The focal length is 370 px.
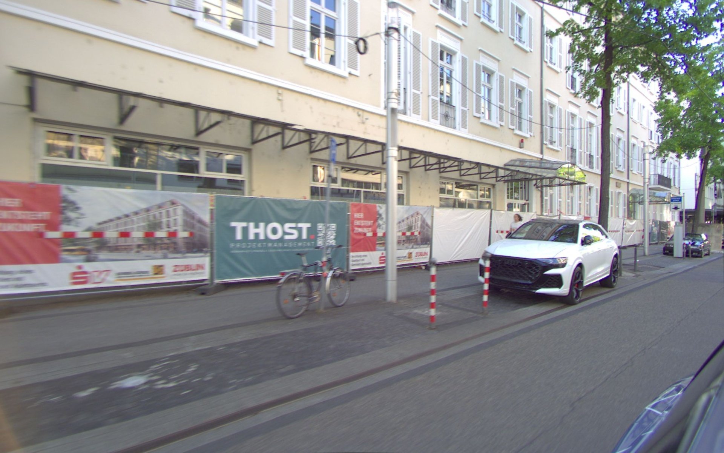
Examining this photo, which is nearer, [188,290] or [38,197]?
[38,197]

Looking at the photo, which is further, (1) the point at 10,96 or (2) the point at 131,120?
(2) the point at 131,120

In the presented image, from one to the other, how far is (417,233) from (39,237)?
904 centimetres

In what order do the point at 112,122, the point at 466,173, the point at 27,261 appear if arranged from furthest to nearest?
the point at 466,173 > the point at 112,122 > the point at 27,261

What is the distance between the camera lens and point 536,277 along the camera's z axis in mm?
7493

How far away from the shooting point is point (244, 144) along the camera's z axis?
8.87 meters

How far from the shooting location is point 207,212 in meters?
8.43

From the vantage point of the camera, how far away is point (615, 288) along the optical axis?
30.4 ft

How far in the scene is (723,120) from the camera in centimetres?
2207

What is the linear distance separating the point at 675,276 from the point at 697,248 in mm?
11647

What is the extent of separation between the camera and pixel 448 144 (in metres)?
14.0

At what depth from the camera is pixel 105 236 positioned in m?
6.64

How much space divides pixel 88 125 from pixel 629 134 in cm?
3379

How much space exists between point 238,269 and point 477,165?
35.2 ft

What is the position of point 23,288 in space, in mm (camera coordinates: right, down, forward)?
(-5300, 1005, 5938)

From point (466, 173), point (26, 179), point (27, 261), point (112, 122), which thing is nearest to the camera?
point (27, 261)

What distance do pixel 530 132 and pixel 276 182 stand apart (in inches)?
542

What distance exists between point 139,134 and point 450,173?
10154 mm

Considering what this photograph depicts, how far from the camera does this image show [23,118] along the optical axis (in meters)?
6.33

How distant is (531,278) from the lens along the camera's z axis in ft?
24.6

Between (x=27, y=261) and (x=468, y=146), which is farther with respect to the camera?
(x=468, y=146)

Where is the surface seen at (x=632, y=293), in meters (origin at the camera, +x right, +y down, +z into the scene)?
(6.32, 1.58, 8.58)

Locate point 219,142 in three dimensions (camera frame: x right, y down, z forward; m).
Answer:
(-3.11, -1.72, 8.43)
